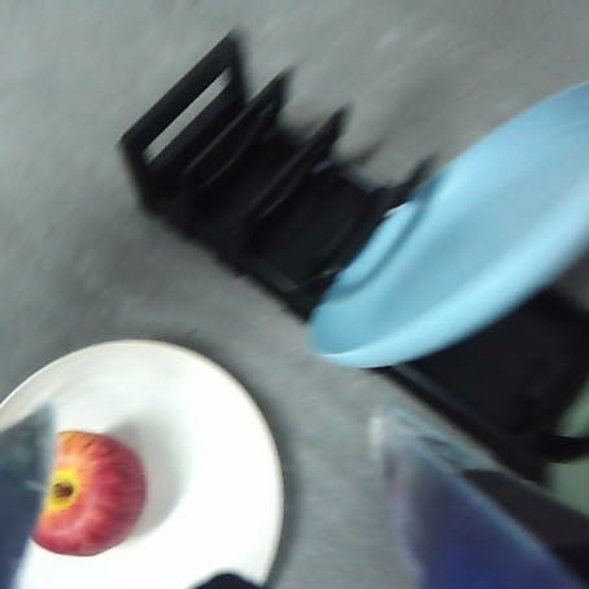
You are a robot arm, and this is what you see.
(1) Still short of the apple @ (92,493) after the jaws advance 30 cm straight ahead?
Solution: No.
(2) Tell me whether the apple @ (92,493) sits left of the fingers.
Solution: Yes.
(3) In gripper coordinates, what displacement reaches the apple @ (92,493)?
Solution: 6.7 cm left, 13.4 cm down, 14.3 cm forward.
